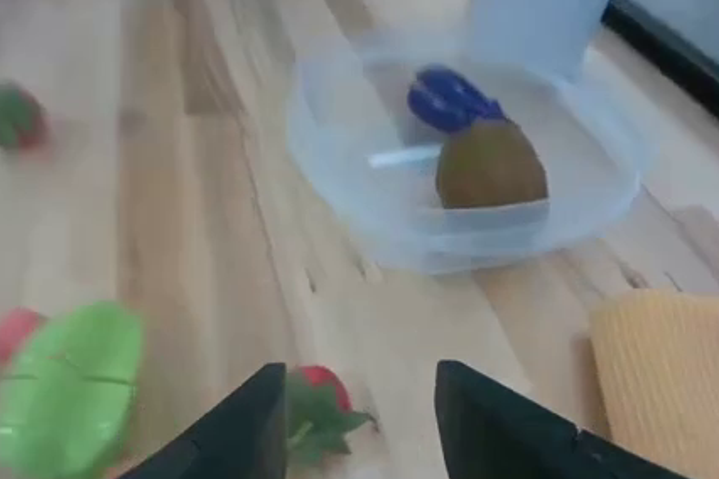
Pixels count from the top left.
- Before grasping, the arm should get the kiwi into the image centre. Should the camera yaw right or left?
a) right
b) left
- a
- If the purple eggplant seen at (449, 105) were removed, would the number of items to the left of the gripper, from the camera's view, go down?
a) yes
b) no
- b
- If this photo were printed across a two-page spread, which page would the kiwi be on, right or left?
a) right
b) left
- a
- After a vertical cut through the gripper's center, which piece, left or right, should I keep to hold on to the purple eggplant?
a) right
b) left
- a
